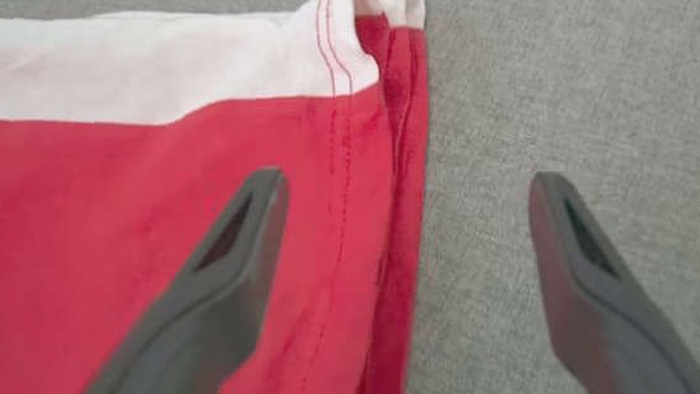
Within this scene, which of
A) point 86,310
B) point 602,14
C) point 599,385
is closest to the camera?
point 599,385

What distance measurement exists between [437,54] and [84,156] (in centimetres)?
11.4

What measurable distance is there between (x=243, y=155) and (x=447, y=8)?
89 mm

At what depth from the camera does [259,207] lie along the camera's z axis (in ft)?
0.32

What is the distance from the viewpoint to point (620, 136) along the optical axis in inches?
6.78

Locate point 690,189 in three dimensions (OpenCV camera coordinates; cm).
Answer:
(9.2, -0.1, 16.1)

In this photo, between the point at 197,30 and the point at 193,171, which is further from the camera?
the point at 197,30

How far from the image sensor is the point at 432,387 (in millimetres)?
159

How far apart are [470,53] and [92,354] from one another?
13.6 cm

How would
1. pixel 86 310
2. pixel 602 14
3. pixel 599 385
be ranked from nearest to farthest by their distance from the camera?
pixel 599 385
pixel 86 310
pixel 602 14

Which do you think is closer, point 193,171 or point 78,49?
point 193,171

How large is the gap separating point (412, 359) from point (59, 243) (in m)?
0.10

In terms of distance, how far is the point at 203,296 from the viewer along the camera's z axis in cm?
8.3

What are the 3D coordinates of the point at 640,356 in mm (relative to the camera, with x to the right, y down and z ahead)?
(35, 20, 76)

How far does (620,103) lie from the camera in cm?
17.7

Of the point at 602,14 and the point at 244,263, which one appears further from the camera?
the point at 602,14

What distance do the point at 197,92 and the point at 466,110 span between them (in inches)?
3.33

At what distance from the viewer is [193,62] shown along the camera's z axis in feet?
0.66

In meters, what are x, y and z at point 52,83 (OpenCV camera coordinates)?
(-0.098, -0.038, 0.211)

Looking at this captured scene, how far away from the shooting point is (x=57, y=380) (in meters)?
0.16

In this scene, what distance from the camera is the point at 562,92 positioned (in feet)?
0.60

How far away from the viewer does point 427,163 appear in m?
0.18

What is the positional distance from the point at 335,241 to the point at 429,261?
0.087 ft
